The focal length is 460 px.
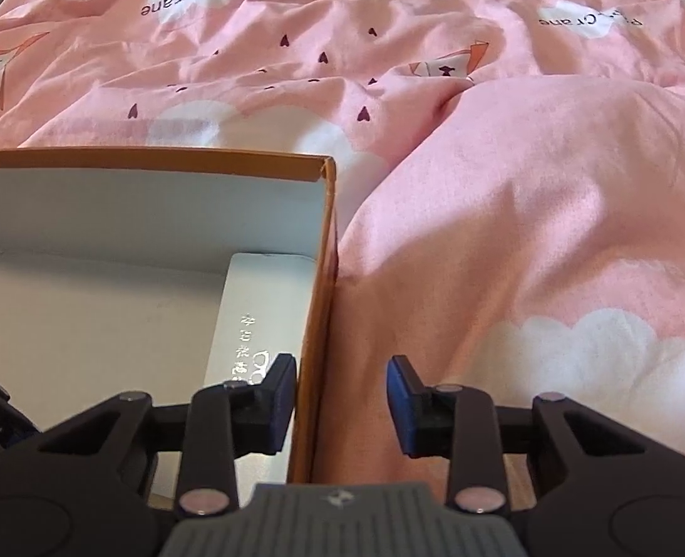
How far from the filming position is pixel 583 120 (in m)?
0.264

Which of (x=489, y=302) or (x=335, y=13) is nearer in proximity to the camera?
(x=489, y=302)

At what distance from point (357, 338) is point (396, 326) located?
2.6 cm

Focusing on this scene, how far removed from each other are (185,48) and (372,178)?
1.058 feet

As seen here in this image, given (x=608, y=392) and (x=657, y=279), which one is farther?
(x=657, y=279)

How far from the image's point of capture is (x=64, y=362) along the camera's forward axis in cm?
28.0

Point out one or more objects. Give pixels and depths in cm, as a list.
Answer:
- white case (258, 321): 26.6 cm
- pink patterned bedspread (570, 221): 22.8 cm

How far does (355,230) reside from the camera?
12.07 inches

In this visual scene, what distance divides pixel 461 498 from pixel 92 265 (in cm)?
33.5

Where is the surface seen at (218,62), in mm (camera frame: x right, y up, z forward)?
(-127, 219, 431)

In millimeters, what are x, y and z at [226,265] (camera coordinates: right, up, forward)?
(-77, 8, 307)

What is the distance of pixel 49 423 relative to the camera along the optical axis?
0.255 m

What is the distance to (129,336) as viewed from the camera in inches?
11.51

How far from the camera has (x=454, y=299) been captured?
0.238 metres

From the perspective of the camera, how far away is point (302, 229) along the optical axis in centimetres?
26.6

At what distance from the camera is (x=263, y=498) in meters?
0.057

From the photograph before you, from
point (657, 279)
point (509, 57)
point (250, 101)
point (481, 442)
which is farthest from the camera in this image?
point (509, 57)

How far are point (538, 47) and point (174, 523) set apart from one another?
525 millimetres
